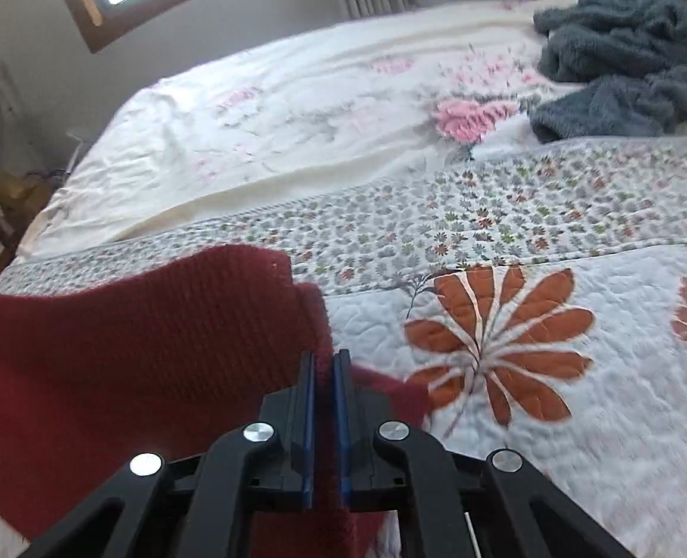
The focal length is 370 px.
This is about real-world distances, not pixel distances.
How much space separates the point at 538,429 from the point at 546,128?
1.233 ft

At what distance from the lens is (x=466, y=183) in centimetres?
39.5

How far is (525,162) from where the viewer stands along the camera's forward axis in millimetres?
378

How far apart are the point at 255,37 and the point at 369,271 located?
1651 millimetres

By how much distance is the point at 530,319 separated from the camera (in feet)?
0.884

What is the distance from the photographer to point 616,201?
30.4 centimetres

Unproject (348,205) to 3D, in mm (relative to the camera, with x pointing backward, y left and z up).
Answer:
(-446, -6, 90)

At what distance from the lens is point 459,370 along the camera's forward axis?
0.267m

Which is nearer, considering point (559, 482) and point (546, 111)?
point (559, 482)

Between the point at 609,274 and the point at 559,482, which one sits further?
the point at 609,274

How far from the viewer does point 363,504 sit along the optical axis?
0.066m

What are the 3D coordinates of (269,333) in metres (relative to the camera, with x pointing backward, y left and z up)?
(-0.132, 0.027, -0.020)

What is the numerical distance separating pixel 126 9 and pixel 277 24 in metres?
0.866

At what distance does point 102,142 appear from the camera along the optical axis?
37.03 inches

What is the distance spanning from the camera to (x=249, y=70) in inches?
36.70

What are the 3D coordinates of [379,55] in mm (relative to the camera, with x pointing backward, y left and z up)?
(-746, -91, 525)

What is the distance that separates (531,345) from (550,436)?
2.92 inches

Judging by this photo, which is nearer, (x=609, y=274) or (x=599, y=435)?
(x=599, y=435)

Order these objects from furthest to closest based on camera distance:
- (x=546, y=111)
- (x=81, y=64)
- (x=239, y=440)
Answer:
(x=81, y=64)
(x=546, y=111)
(x=239, y=440)

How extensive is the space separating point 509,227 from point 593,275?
0.100 meters

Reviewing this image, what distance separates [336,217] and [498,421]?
299 mm

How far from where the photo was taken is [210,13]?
1350mm

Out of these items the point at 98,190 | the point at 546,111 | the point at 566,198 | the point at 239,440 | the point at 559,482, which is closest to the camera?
the point at 239,440
